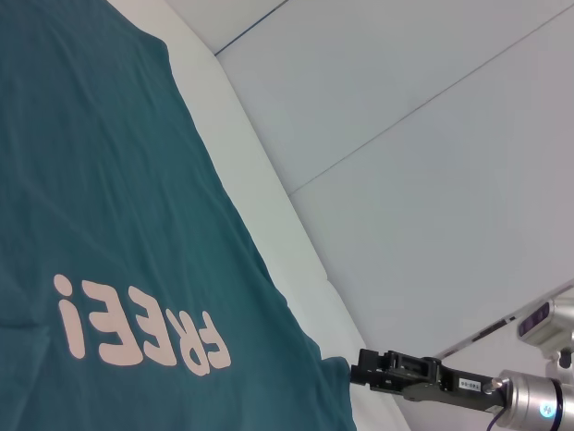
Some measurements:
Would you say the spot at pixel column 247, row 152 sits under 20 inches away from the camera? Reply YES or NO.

NO.

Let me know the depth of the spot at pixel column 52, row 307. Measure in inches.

11.5 inches or so.

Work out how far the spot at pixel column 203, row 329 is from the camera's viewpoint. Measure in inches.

Looks like 16.9 inches.

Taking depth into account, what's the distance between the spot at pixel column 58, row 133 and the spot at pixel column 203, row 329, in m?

They're about 0.179 meters apart.

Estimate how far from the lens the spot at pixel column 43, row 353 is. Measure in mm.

250 millimeters from the camera.

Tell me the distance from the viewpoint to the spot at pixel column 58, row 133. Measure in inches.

It's roughly 15.9 inches from the lens.

